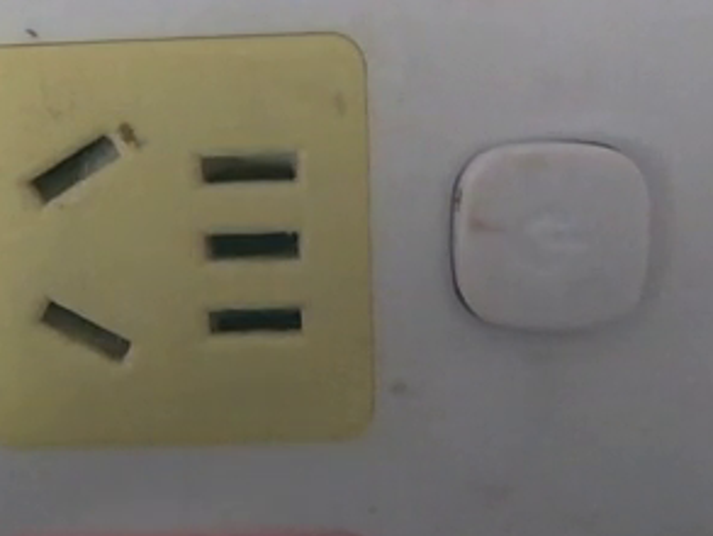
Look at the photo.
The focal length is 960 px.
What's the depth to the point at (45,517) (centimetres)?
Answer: Roughly 7.9 centimetres
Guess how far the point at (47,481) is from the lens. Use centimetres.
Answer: Roughly 7.8 centimetres
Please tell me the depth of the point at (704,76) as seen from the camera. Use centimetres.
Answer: Roughly 7.6 centimetres
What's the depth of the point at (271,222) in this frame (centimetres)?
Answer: Roughly 7.4 centimetres
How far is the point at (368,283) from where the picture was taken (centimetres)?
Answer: Roughly 7.6 centimetres
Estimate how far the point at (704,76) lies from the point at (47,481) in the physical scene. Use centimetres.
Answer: Roughly 6.2 centimetres
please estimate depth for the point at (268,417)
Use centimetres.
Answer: Roughly 7.8 centimetres
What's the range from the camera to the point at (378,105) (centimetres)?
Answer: Roughly 7.3 centimetres
